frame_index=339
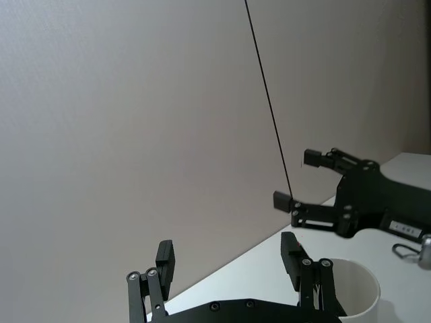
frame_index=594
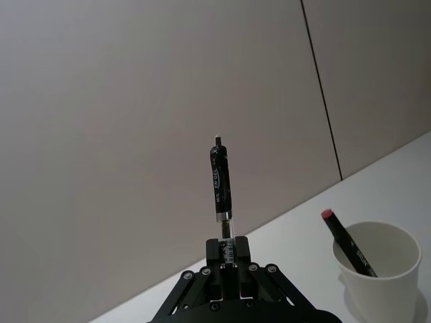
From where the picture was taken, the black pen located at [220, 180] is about 17.4 centimeters away.
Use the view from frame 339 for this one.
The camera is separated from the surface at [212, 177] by 50.7 centimeters.
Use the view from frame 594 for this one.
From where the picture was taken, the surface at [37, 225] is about 41.4 centimeters away.
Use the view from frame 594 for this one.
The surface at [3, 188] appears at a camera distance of 38.5 centimeters.
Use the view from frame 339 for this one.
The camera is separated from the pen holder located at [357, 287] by 31.9 centimeters.
